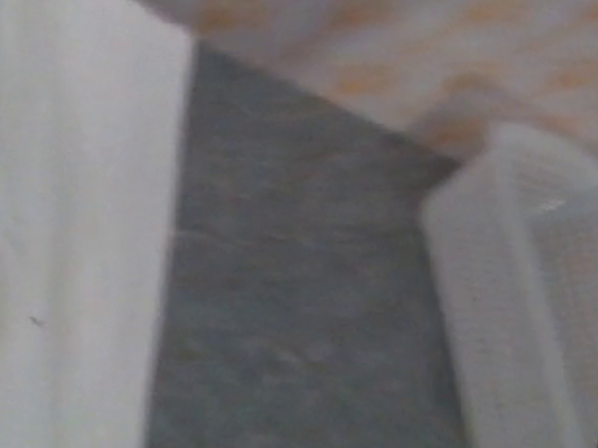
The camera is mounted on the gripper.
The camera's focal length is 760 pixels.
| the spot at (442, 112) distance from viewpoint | 68.2 centimeters. |
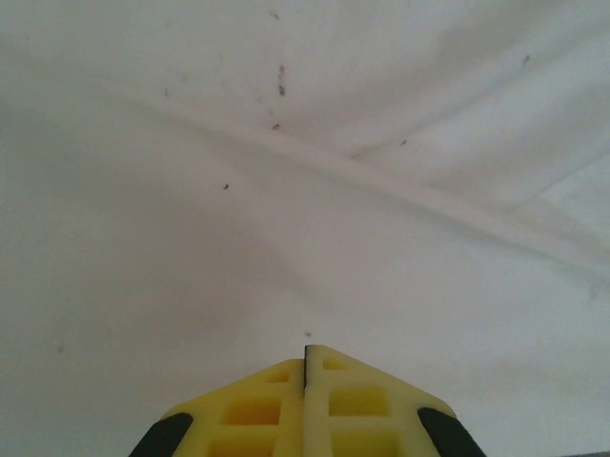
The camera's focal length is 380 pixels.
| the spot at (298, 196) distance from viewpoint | 12.9 centimeters. |
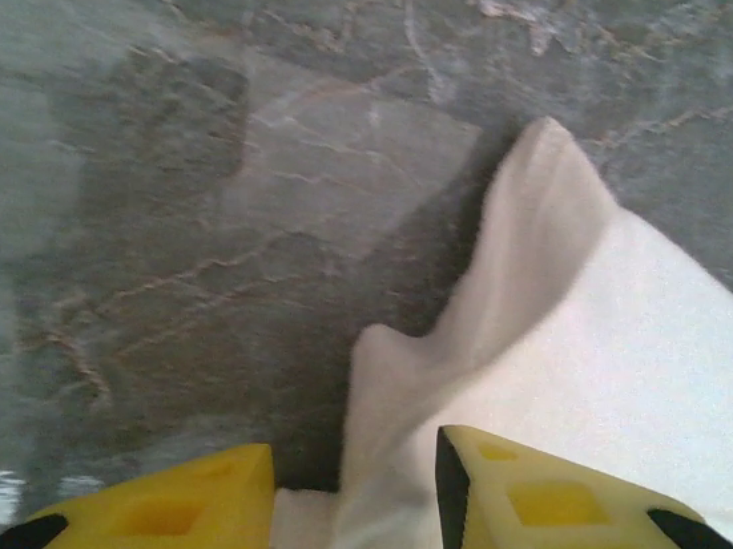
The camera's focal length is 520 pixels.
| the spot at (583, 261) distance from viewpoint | 11.7 centimeters. |
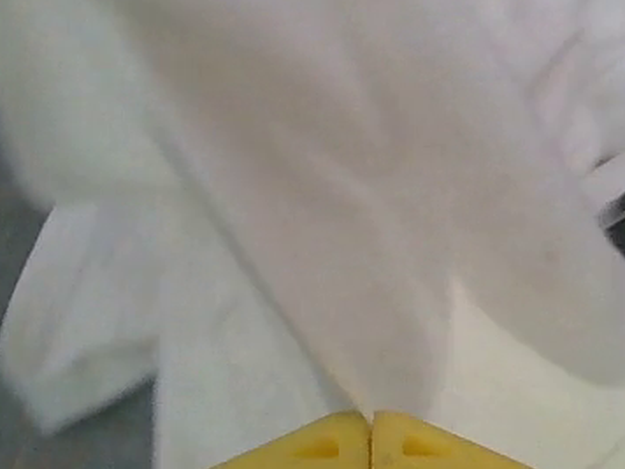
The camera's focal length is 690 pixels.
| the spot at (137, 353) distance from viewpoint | 25.6 centimeters. |
